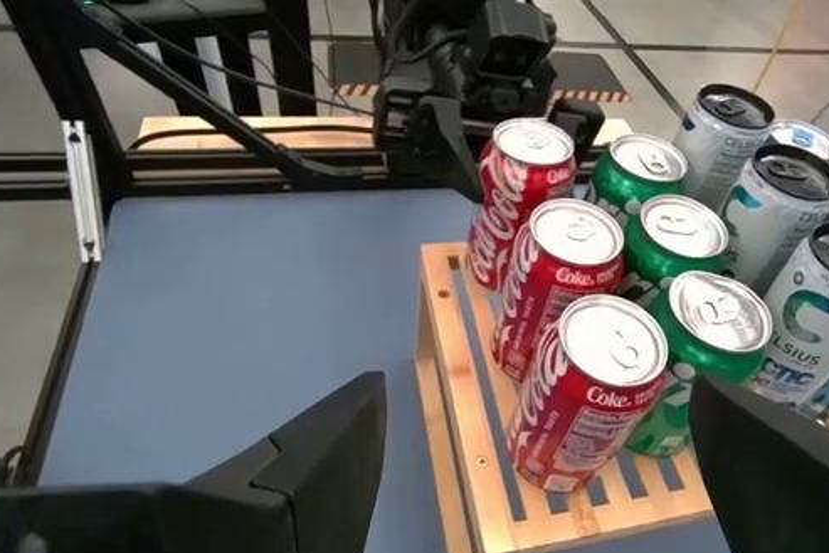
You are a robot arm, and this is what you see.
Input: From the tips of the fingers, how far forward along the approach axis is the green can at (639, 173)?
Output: roughly 0.273 metres
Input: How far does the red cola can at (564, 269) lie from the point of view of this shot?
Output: roughly 0.300 metres
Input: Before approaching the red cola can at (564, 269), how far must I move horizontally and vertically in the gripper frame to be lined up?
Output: right by 0.027 metres, down by 0.031 metres
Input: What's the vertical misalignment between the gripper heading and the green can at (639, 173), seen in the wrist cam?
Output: up by 0.011 metres
